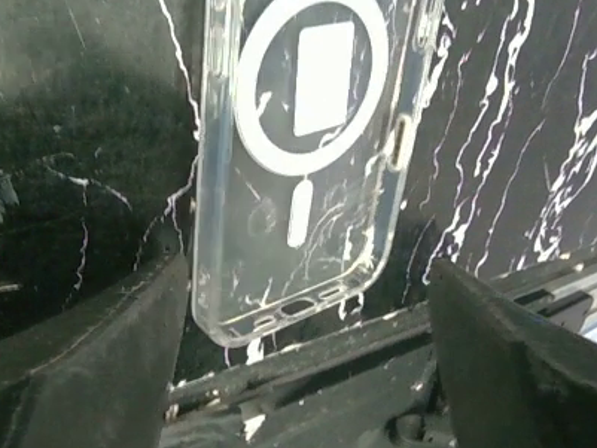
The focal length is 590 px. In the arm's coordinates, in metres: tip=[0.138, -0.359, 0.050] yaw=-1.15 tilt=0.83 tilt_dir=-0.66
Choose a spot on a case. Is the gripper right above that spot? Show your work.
Case: pixel (320, 26)
Going straight down, the gripper lands at: (235, 229)
Gap right in the picture ≈ 0.029 m
Gap up in the picture ≈ 0.053 m
Picture right, in the arm's axes = (cos(yaw), sin(yaw)) = (cos(-1.15), sin(-1.15)) = (0.408, -0.913)
Picture up, in the arm's axes = (-sin(yaw), cos(yaw)) = (0.913, 0.408)
Move = gap right × picture right + gap up × picture up = 0.029 × (0.408, -0.913) + 0.053 × (0.913, 0.408) = (0.060, -0.005) m
Goal = tip + move = (0.138, -0.359) + (0.060, -0.005) = (0.198, -0.364) m
Distance to move = √(0.060² + (-0.005)²) = 0.060 m
Lined up (within 0.02 m)? 0.060 ≥ 0.02, so no
